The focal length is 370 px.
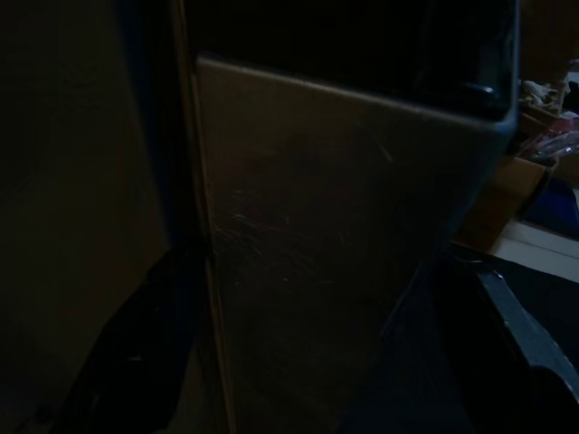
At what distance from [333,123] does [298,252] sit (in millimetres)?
35

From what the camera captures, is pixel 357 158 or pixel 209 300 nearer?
pixel 357 158

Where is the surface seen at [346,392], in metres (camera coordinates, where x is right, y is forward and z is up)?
(0.020, 0.136, -0.066)

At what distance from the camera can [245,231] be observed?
8.9 centimetres

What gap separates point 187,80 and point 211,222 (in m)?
0.036

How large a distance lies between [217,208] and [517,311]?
0.219 ft

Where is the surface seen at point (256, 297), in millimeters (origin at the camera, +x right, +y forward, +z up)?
(-10, 107, -24)

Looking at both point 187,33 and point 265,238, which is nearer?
point 187,33

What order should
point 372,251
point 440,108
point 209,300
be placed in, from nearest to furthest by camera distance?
point 440,108, point 372,251, point 209,300

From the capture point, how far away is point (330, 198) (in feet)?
0.238

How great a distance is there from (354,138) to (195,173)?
3.8 centimetres

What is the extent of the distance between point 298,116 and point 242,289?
0.060 meters

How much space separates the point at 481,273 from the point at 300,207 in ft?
0.135

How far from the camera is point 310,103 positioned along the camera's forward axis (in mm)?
62

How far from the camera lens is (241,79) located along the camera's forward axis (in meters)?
0.065

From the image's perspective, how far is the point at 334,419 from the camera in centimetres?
16.1

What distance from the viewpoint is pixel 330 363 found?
123 millimetres

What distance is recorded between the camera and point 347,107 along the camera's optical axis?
61 mm

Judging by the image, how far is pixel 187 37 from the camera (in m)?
0.066

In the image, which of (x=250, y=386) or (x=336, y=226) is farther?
(x=250, y=386)

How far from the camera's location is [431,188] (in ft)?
0.215

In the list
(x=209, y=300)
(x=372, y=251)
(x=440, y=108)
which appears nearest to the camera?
(x=440, y=108)

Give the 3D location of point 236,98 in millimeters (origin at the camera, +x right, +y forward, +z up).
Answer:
(-10, 67, 21)
